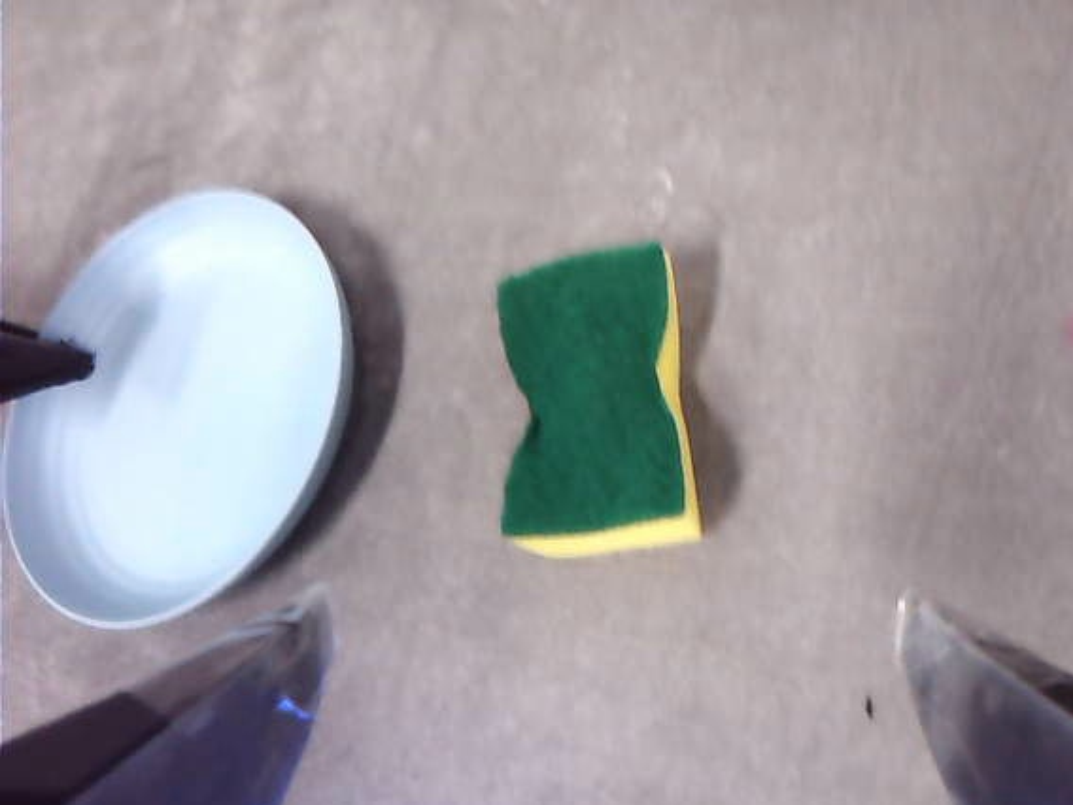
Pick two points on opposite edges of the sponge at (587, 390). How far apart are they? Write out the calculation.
Physical size ≈ 10.6 cm
Opposite edges: (573, 257), (604, 552)
Size in the image = sqrt((604 - 573)^2 + (552 - 257)^2) = 297 px
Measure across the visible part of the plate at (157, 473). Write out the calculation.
Physical size ≈ 19.8 cm
Opposite edges: (100, 626), (260, 197)
Size in the image = sqrt((260 - 100)^2 + (626 - 197)^2) = 458 px
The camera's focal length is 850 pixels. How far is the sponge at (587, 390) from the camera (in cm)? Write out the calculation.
Depth = focal length * physical size / size in the image = 850 * 10.6 / 297 = 30.3 cm
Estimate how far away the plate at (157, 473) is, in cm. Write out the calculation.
Depth = focal length * physical size / size in the image = 850 * 19.8 / 458 = 36.7 cm
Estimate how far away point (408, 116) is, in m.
0.40
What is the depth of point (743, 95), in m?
0.34
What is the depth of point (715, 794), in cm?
27.2
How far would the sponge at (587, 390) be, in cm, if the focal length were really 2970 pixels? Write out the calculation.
Depth = focal length * physical size / size in the image = 2970 * 10.6 / 297 = 106.0 cm
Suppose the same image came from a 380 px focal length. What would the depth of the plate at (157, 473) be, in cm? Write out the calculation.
Depth = focal length * physical size / size in the image = 380 * 19.8 / 458 = 16.4 cm
